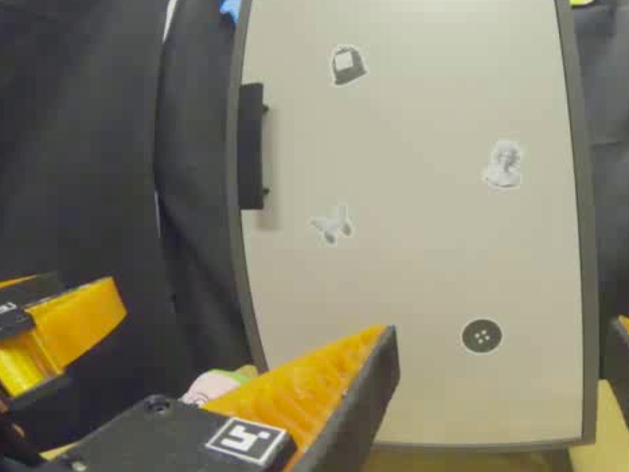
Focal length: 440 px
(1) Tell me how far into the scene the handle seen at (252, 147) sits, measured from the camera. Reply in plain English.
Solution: Along the camera's viewing axis, the handle seen at (252, 147) is 454 millimetres out.
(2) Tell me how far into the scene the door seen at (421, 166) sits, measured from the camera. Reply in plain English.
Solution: Along the camera's viewing axis, the door seen at (421, 166) is 398 millimetres out.
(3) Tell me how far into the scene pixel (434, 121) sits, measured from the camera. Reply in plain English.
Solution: Along the camera's viewing axis, pixel (434, 121) is 387 millimetres out.
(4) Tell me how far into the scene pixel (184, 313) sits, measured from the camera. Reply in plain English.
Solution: Along the camera's viewing axis, pixel (184, 313) is 1282 millimetres out.
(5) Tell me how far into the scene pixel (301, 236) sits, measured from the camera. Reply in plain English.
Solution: Along the camera's viewing axis, pixel (301, 236) is 462 millimetres out.
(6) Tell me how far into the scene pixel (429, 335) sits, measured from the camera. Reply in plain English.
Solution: Along the camera's viewing axis, pixel (429, 335) is 415 millimetres out.
